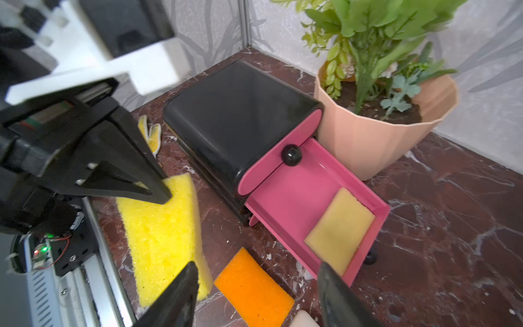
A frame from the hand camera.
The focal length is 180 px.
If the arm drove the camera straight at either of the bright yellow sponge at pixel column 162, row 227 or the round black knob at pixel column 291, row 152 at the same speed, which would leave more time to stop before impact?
The round black knob
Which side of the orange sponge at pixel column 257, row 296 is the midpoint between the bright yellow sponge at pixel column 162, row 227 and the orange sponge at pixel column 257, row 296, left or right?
Left
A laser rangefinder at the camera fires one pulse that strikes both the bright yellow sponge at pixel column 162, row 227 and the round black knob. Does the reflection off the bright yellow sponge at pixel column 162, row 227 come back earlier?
Yes
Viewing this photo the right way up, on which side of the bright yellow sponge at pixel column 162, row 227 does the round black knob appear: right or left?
Right
